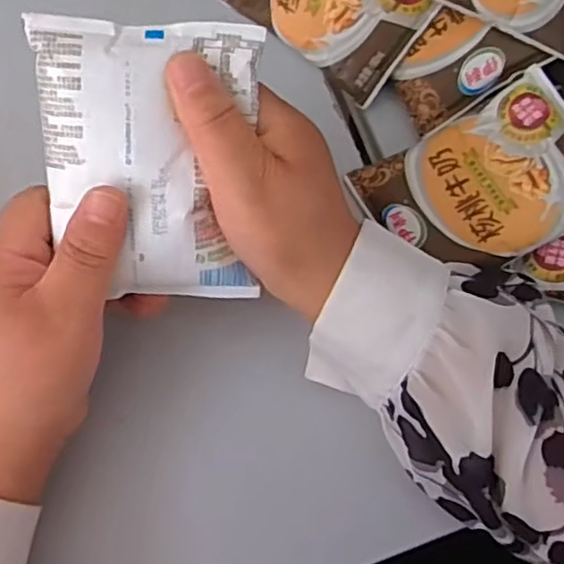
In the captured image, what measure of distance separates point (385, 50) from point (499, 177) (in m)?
0.108

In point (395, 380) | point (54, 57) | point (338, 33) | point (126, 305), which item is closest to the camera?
point (54, 57)

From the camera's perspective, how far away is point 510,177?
36.9 cm

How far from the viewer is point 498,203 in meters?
0.368

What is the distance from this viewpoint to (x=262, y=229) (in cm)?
28.6

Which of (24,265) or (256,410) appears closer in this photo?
(24,265)

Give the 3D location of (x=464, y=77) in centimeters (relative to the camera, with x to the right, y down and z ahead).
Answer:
(11.1, -12.4, 39.9)

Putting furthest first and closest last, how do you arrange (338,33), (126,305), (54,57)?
1. (338,33)
2. (126,305)
3. (54,57)

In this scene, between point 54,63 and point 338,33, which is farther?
point 338,33

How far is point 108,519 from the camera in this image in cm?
34.8

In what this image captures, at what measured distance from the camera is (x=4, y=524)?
0.296 m

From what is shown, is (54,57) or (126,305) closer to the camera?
(54,57)

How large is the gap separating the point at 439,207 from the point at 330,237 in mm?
110

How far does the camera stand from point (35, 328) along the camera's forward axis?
28.5 centimetres

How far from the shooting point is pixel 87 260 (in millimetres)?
286

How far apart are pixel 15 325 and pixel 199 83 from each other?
128 millimetres

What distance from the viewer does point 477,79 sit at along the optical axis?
1.304ft

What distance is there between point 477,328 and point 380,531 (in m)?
0.135

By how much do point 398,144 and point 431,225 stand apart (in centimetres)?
6.8

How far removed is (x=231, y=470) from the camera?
372 mm

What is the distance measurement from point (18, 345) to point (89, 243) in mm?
52

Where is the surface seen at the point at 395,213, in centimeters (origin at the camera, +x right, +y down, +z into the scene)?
(6.6, -4.0, 38.5)

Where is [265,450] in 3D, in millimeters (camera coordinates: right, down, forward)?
(-9, 93, 374)
